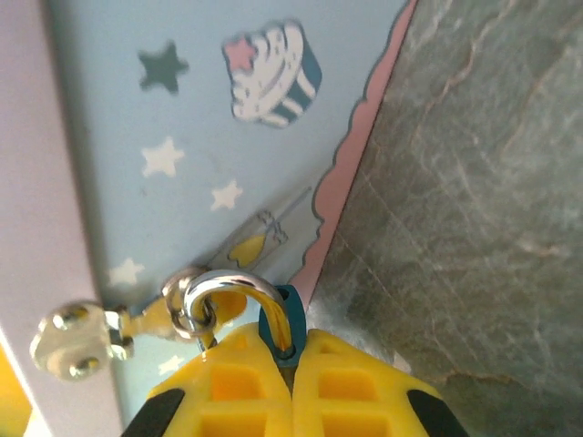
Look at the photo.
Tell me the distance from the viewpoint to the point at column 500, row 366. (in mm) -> 67 mm
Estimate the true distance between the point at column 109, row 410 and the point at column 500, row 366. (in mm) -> 89 mm
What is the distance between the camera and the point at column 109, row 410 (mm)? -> 87 mm
